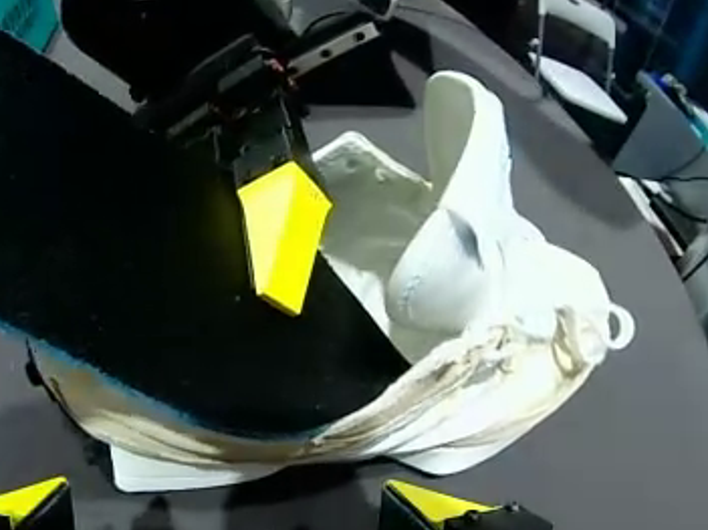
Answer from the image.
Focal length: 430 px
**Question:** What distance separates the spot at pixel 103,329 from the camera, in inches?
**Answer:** Approx. 2.5 in.

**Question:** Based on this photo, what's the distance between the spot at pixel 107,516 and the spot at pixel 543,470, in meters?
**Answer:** Approx. 0.233 m.

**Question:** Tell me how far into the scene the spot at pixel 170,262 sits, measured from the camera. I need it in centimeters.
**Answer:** Approx. 8.5 cm.

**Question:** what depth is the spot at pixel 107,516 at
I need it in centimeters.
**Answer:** Approx. 14.6 cm.

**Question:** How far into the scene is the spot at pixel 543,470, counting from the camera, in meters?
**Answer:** Approx. 0.207 m.

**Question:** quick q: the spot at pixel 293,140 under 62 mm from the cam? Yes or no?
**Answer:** No.

